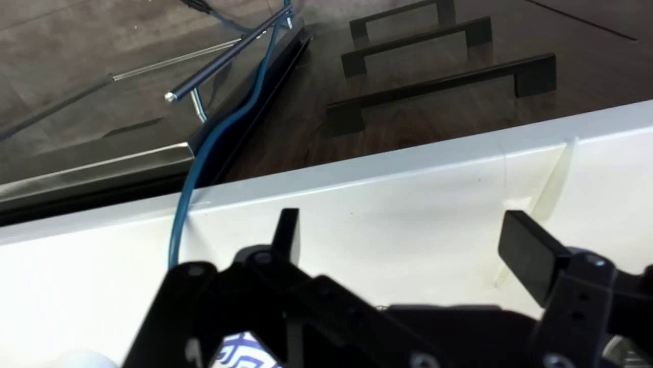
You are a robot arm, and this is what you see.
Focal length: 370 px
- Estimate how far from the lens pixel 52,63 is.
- 47.2 inches
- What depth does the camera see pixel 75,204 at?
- 15.3 inches
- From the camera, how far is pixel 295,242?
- 5.4 inches
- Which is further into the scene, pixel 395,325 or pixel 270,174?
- Pixel 270,174
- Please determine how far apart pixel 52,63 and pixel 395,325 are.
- 58.9 inches
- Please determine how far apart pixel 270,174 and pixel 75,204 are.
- 8.2 inches
